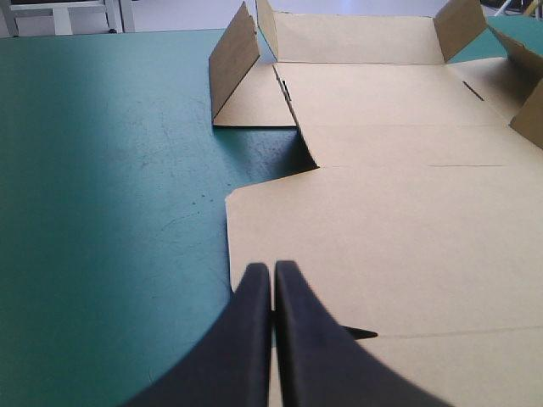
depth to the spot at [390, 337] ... 11.7 in
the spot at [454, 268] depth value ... 13.8 in
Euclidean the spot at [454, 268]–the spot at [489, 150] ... 8.2 in
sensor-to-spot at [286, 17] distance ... 26.8 in
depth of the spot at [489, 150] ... 19.4 in
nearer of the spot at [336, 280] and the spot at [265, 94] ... the spot at [336, 280]
